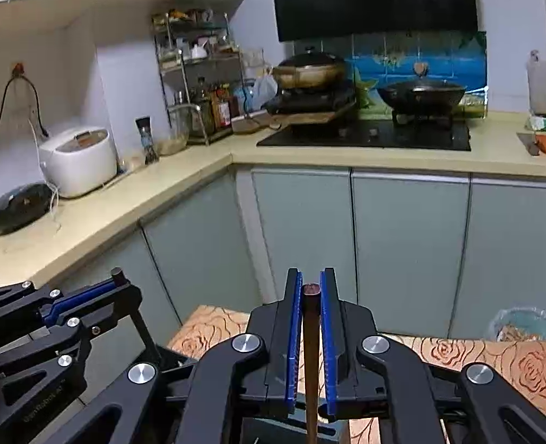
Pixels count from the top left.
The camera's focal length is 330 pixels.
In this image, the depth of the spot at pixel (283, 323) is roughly 9.3cm.
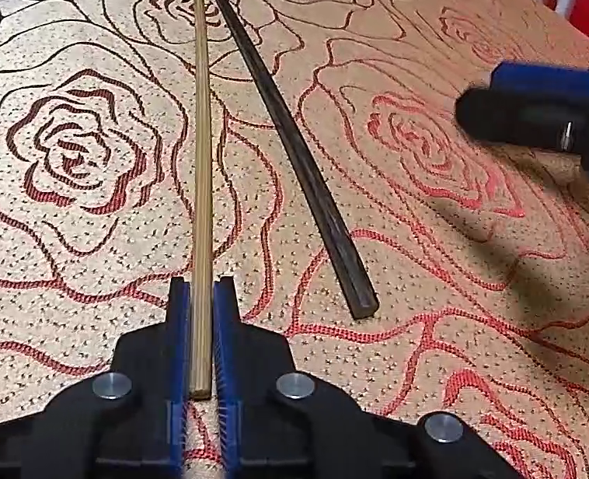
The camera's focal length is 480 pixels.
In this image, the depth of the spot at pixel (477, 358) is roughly 14.0cm.
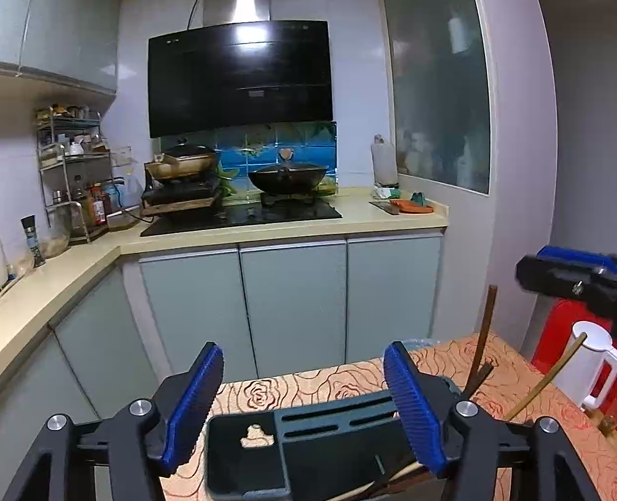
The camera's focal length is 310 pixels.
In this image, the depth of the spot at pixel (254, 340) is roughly 111.0cm.
